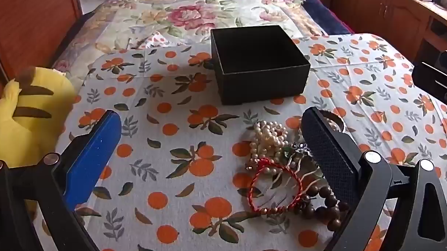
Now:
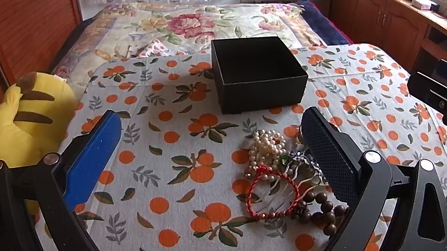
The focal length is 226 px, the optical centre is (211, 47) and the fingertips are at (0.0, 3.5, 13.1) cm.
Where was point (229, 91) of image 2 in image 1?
[229, 82]
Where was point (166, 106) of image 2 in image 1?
[164, 98]
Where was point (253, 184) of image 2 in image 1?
[255, 177]
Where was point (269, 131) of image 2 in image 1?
[271, 122]
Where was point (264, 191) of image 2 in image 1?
[266, 185]
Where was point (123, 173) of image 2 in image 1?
[121, 167]
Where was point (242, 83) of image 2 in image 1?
[242, 73]
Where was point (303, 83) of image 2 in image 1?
[305, 73]
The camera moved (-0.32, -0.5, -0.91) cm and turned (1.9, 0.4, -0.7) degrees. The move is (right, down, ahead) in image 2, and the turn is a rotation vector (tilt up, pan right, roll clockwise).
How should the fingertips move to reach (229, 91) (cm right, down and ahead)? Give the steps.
In image 1: (229, 82)
Lens distortion: small
With the camera's turn undone = (229, 82) rotated by (-1.9, -0.4, 0.7) degrees = (227, 90)
Disparity in x = 227 − 229 = -2 px, too small to triangulate
Depth ≈ 29.6 cm
Right of the camera = (x − centre x) × depth / focal length = (229 − 211) × 29.6 / 226 = 2.4 cm
Down from the camera = (y − centre y) × depth / focal length = (91 − 47) × 29.6 / 226 = 5.8 cm
Offset = (right, down, depth) − fingertips = (2.4, 5.8, 29.6) − (0.0, 3.5, 13.1) = (2.4, 2.3, 16.5) cm
Between the fingers? no
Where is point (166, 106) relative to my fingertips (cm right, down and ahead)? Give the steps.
In image 1: (164, 98)
Lens distortion: small
With the camera's turn undone = (164, 98) rotated by (-1.9, -0.4, 0.7) degrees = (161, 105)
Disparity in x = 161 − 166 = -5 px, too small to triangulate
Depth ≈ 33.3 cm
Right of the camera ≈ -7.0 cm
Down from the camera ≈ 9.1 cm
Offset = (right, down, depth) − fingertips = (-7.0, 9.1, 33.3) − (0.0, 3.5, 13.1) = (-7.0, 5.6, 20.2) cm
Between the fingers? no
